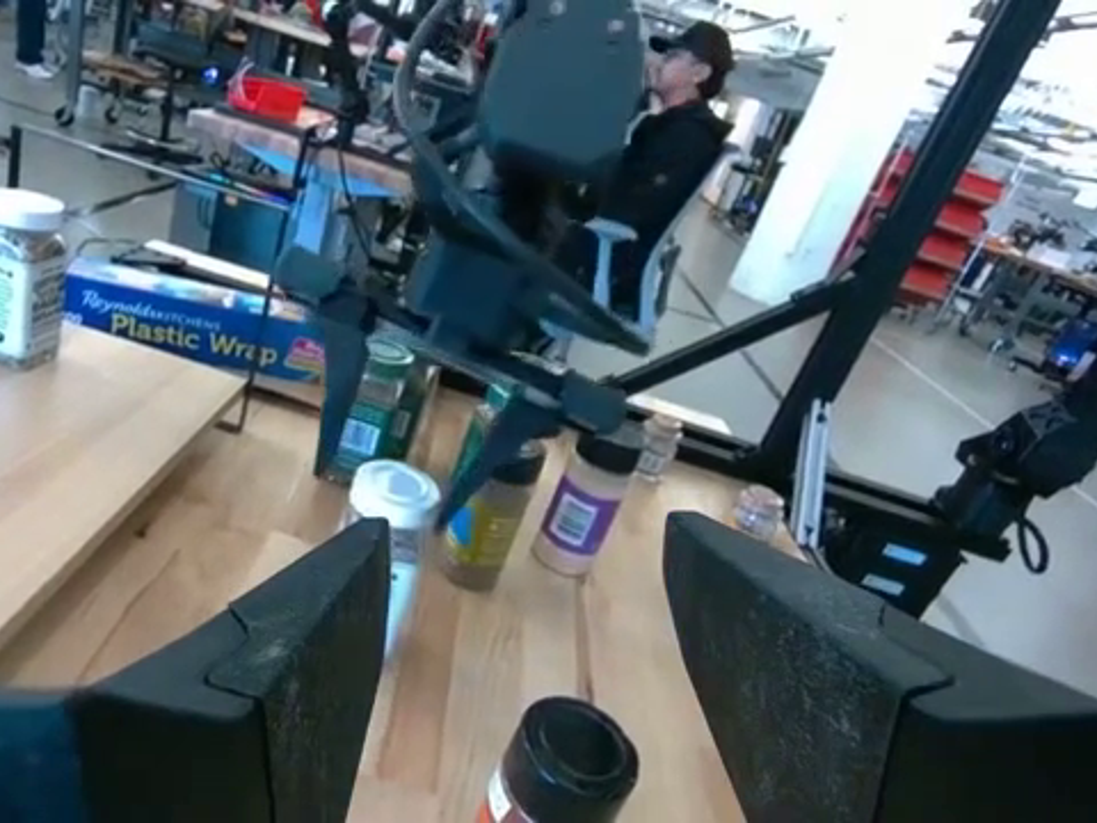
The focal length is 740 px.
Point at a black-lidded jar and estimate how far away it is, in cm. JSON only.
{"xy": [563, 780], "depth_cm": 24.7}
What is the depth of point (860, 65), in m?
3.81
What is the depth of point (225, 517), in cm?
48.6
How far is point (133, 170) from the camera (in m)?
3.83
